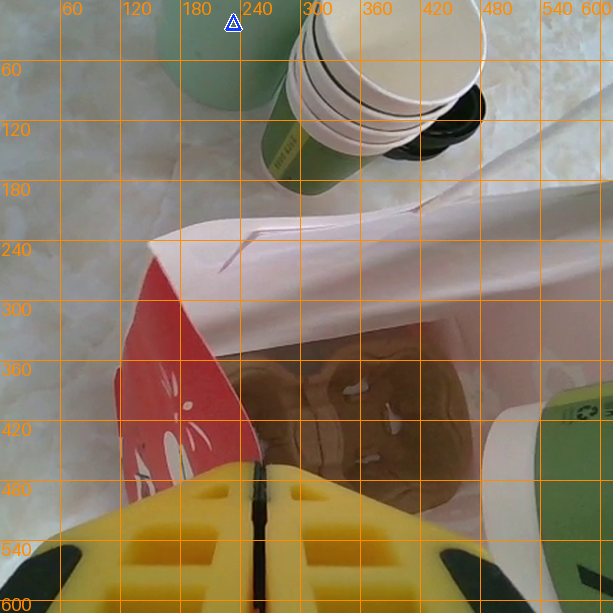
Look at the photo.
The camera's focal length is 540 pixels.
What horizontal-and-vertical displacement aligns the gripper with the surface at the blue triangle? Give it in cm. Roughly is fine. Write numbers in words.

Left: two centimetres and up: eight centimetres.

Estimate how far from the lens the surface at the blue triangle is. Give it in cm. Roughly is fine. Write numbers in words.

Thirty-one centimetres.

